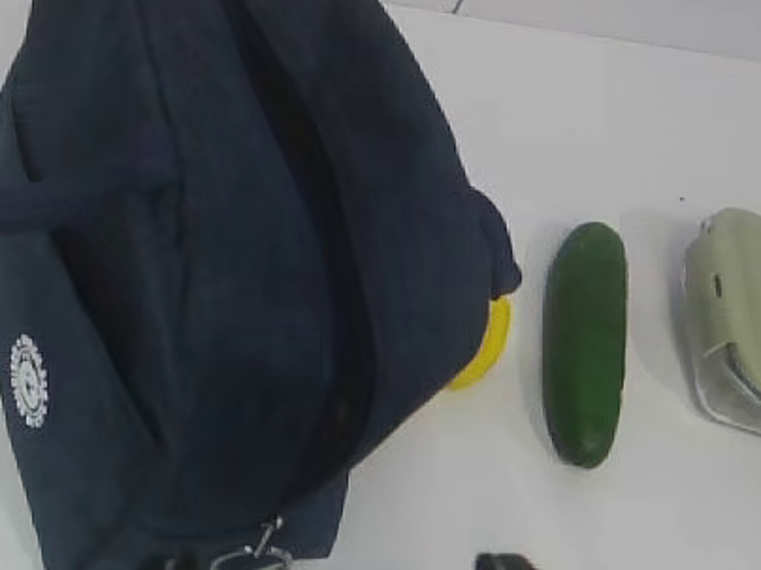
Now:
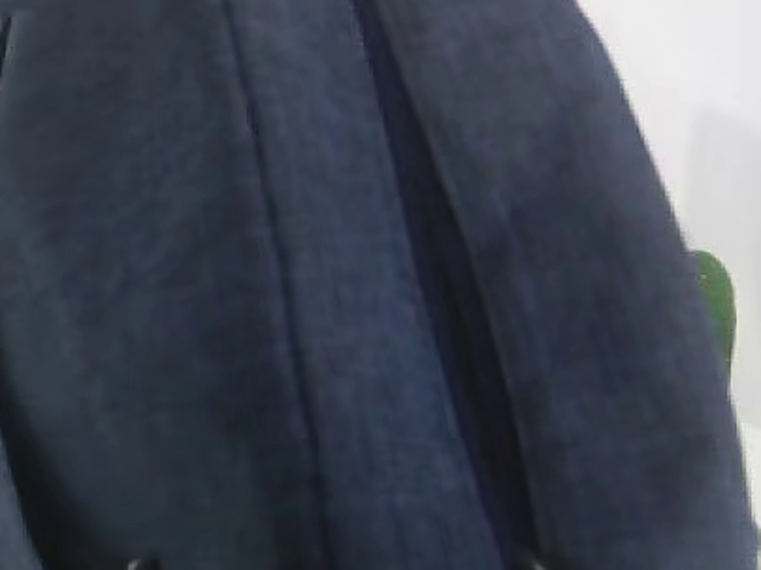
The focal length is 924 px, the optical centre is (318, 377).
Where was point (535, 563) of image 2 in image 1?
on the gripper
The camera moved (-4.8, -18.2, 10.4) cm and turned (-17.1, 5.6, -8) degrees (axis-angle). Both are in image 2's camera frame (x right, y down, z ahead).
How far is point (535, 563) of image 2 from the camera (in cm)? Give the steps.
Same point in image 1: it moves with the camera, so can't triangulate
Estimated depth: about 11.0 cm
